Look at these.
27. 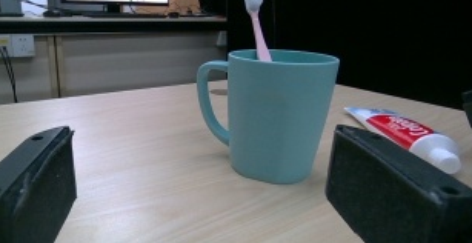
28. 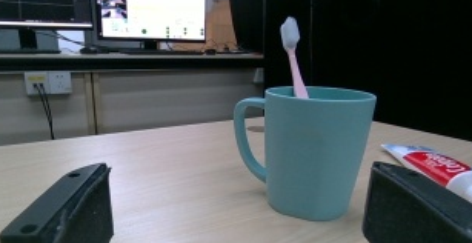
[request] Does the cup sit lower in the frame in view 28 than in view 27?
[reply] yes
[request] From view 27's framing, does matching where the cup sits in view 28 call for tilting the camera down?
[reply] no
